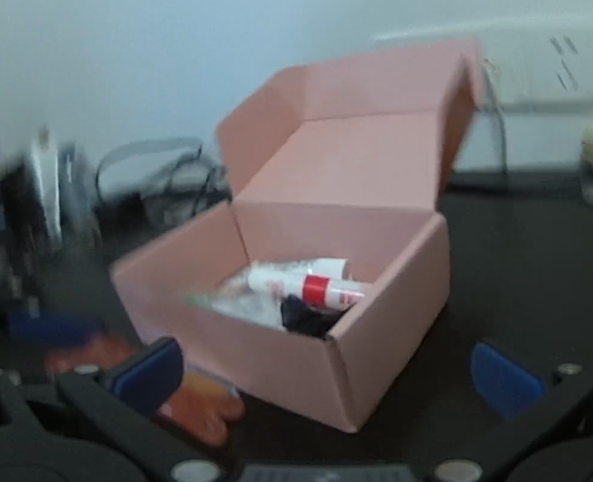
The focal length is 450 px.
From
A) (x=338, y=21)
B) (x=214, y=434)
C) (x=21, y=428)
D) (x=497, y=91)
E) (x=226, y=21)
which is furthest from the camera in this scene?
(x=226, y=21)

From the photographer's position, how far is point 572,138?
1.321ft

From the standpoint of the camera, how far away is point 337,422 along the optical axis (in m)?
0.19

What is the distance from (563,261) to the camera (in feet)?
0.95

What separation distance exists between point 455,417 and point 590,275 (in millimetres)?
162

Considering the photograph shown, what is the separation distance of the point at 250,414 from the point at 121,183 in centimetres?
65.0

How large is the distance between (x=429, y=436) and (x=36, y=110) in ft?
3.14

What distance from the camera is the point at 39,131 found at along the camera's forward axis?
32.59 inches

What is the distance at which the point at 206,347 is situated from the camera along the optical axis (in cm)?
23.5

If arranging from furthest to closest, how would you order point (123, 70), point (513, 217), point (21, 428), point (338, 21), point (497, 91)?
1. point (123, 70)
2. point (338, 21)
3. point (497, 91)
4. point (513, 217)
5. point (21, 428)

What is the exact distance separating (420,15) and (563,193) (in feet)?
0.82

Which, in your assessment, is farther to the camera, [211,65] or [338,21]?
[211,65]

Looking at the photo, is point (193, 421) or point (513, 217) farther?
point (513, 217)

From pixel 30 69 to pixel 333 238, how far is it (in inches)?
33.00

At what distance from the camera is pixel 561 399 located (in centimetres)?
6.9

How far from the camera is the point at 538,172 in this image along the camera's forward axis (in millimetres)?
435

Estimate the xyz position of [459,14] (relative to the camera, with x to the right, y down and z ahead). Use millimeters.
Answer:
(175, -248, 416)

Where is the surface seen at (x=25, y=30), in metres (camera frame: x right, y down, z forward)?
(-0.583, -0.441, 0.739)

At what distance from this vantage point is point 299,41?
1.699 ft

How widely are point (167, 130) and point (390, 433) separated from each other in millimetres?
601

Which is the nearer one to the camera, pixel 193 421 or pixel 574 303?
pixel 193 421

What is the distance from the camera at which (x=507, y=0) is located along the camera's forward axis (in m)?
0.39

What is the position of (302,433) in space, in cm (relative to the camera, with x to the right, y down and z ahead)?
(0.2, 9.2, 20.0)
